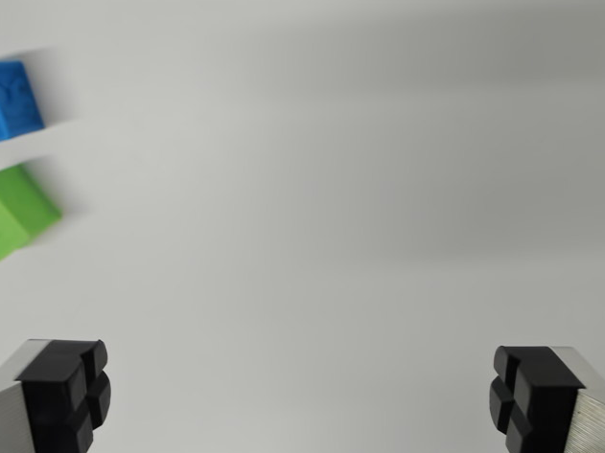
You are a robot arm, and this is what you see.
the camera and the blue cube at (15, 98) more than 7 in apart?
yep
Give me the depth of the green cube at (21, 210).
36.8 cm
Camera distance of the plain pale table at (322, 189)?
39.8 cm
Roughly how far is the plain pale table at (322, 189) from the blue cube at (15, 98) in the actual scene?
23.6 cm
